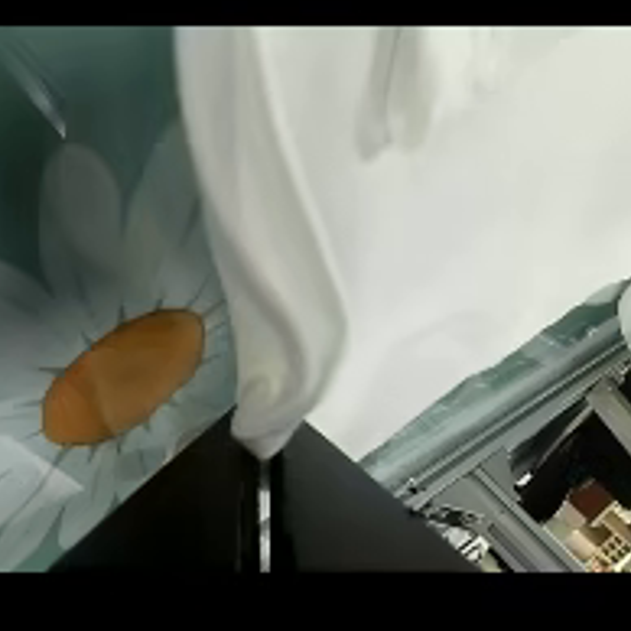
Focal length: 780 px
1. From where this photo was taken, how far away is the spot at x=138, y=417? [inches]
Maybe 6.6 inches.
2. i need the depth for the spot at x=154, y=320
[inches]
Close to 5.8 inches.
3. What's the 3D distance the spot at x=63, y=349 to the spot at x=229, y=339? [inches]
Looks like 1.8 inches.
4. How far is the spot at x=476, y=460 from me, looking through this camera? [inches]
Roughly 17.7 inches.
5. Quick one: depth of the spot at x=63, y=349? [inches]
Somewhere near 5.3 inches.
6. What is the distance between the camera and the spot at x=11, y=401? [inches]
Depth: 5.3 inches.
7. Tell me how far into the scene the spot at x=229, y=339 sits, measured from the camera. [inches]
6.8 inches from the camera.
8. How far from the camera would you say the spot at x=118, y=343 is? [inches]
The camera is 5.7 inches from the spot at x=118, y=343.
